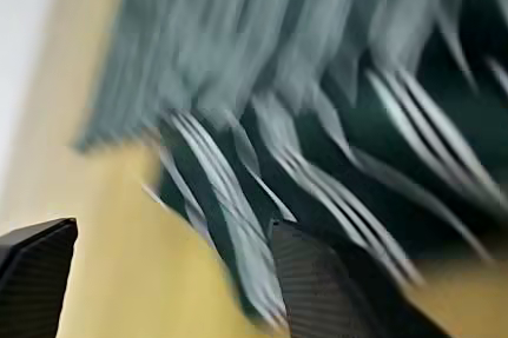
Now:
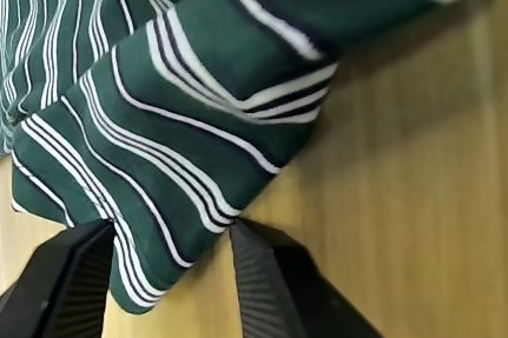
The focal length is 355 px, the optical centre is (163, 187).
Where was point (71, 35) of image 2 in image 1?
[259, 51]
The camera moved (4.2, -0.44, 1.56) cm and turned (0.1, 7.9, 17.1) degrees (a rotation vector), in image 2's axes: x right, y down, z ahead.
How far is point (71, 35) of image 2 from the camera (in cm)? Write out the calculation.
Same point in image 1: (259, 51)
Lens distortion: small
Without the rotation = (259, 51) rotated by (-0.1, -7.9, -17.1) degrees = (166, 40)
Shift in x = 166 - 71 = 95 px
Pixels from centre = 166 - 163 = 3 px
Depth = (focal length * move right - pixels from centre * move ahead) / shift = (355 * 4.2 - 3 * 1.56) / 95 = (1491 - 4.68) / 95 = 1486.32 / 95 = 15.6 cm
